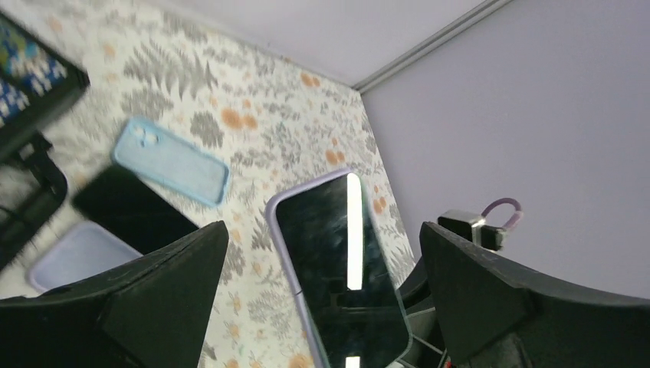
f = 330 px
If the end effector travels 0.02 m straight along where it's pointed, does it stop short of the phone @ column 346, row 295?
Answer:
No.
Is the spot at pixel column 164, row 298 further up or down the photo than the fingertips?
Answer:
Down.
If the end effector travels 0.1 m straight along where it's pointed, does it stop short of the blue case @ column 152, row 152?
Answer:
Yes.
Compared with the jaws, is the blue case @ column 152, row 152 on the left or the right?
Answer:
left
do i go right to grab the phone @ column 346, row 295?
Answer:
Yes.
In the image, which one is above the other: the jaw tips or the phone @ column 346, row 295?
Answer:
The jaw tips.
